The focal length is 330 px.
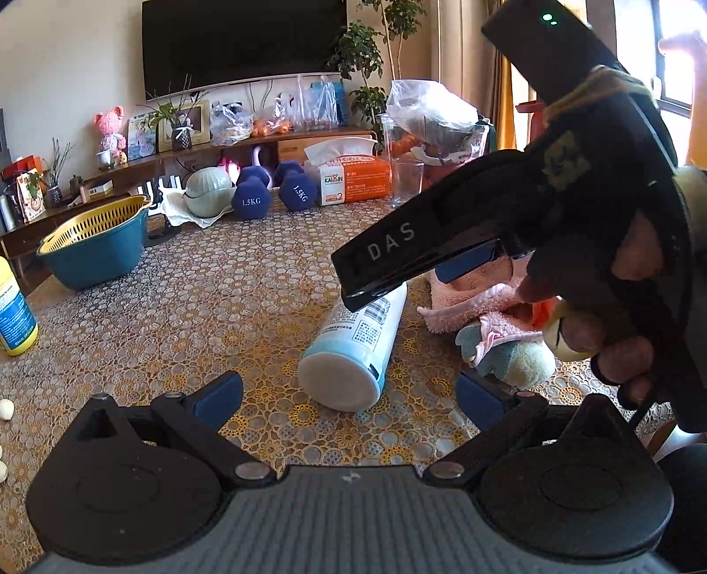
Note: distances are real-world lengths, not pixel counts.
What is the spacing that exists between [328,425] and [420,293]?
6.73 inches

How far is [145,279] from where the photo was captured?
1.198 feet

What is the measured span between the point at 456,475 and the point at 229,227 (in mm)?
500

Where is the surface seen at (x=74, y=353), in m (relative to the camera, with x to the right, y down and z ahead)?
(-0.281, 0.061, 0.247)

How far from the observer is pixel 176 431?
0.228 ft

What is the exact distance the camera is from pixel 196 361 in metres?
0.247

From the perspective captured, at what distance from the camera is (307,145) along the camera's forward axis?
61.83 inches

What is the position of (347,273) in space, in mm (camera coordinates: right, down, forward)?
(-1, -8, 127)

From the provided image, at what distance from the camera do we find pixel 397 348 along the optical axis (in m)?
0.259

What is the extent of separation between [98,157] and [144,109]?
39.6 centimetres

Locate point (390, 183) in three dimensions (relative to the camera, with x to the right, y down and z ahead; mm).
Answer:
(70, -188, 540)

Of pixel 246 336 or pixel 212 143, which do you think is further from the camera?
pixel 212 143

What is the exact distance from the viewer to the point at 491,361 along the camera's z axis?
19.2cm

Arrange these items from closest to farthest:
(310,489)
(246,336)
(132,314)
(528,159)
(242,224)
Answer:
(310,489), (528,159), (246,336), (132,314), (242,224)

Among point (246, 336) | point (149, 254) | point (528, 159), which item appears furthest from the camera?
point (149, 254)

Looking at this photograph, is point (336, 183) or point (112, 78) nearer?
point (336, 183)

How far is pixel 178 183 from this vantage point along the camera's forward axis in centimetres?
165.9

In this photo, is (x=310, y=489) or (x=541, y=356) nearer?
(x=310, y=489)

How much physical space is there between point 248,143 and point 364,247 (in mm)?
1675

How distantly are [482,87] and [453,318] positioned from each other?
1.759 metres

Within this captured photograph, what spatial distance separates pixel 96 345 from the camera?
258 mm

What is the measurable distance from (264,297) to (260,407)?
13.6cm

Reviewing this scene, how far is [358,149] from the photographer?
0.543m
